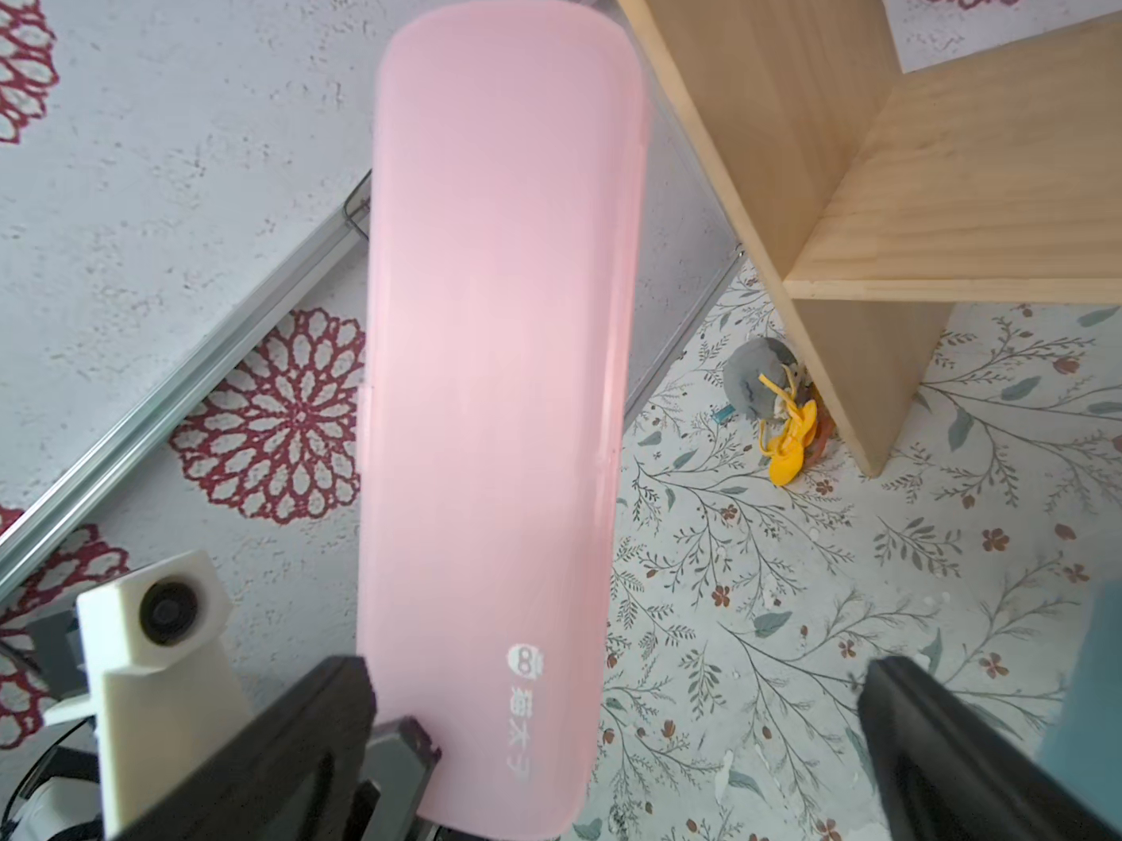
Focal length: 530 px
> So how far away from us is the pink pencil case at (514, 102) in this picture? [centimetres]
13.6 centimetres
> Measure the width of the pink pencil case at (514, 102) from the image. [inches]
3.0 inches
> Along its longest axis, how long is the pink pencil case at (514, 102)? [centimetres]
22.5 centimetres
